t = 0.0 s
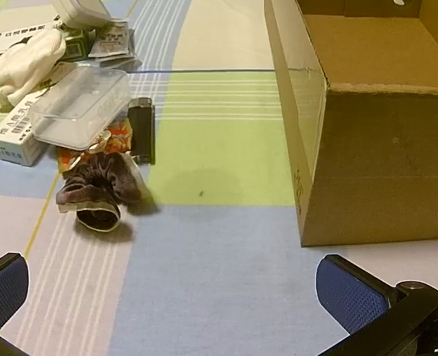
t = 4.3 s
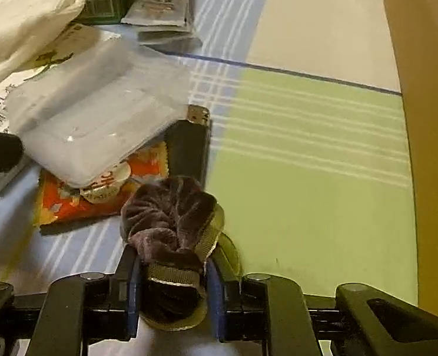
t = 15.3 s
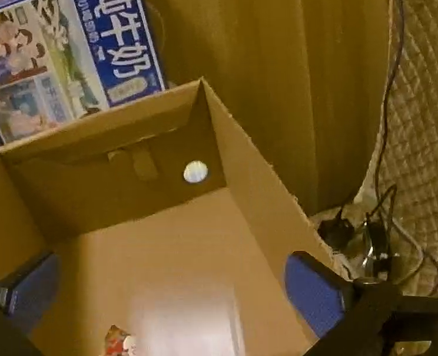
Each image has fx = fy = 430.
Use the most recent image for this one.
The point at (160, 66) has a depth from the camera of 61 cm.
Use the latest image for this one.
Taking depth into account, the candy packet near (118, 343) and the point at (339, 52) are 69 cm apart.
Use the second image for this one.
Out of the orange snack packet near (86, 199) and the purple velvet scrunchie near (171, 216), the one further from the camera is the orange snack packet.
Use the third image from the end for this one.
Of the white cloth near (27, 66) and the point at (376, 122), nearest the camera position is the point at (376, 122).
